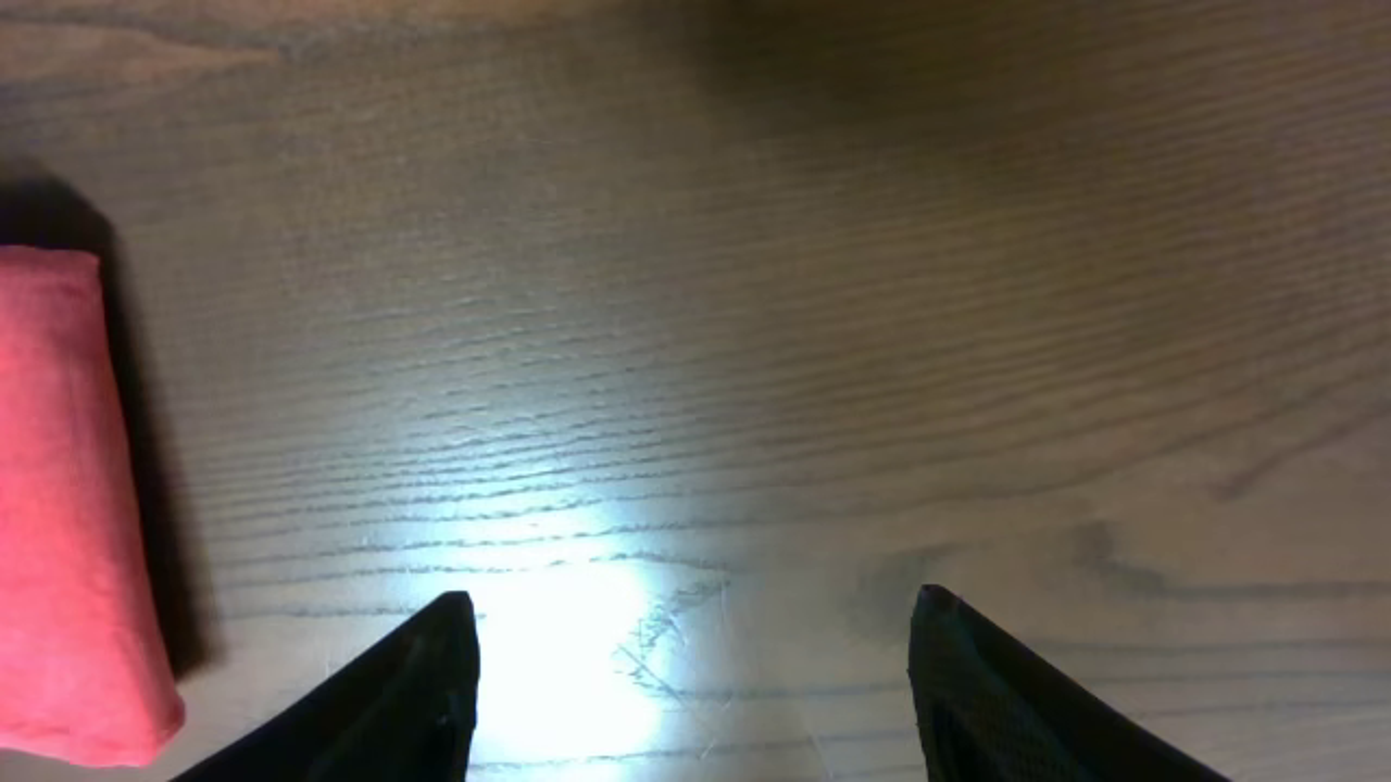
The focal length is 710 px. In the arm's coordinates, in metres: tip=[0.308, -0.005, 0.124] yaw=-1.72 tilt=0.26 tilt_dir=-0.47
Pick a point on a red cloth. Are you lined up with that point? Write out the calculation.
Red cloth: pixel (90, 698)
Spot straight below the gripper: (656, 419)
Offset right in the image ≈ -0.167 m
Offset up in the image ≈ -0.077 m
Image right, in the arm's axes = (cos(yaw), sin(yaw)) = (cos(-1.72), sin(-1.72)) = (-0.149, -0.989)
Image up, in the arm's axes = (-sin(yaw), cos(yaw)) = (0.989, -0.149)
Move = offset right × image right + offset up × image up = -0.167 × (-0.149, -0.989) + (-0.077) × (0.989, -0.149) = (-0.051, 0.177) m
Target = tip + move = (0.308, -0.005) + (-0.051, 0.177) = (0.257, 0.172) m
Length of the move = √((-0.051)² + 0.177²) = 0.184 m
Lined up (within 0.02 m)? 0.184 ≥ 0.02, so no
